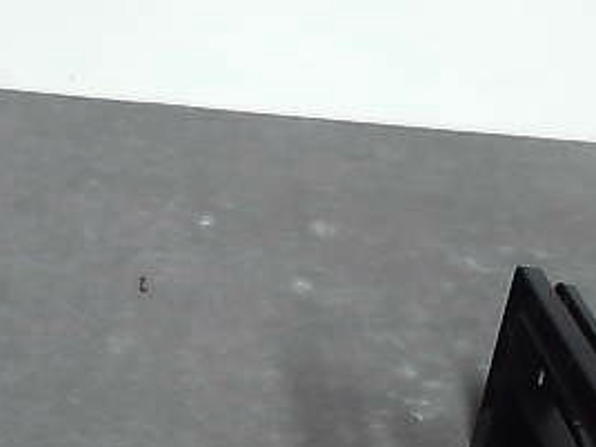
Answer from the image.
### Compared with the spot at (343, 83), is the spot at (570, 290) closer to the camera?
Yes.

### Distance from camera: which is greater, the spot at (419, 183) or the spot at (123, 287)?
The farther one is the spot at (419, 183).

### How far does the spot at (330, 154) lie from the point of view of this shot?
It's about 0.670 meters away.

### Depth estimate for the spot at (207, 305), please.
0.463 meters, roughly.

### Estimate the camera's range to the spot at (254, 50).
Depth: 0.723 meters.

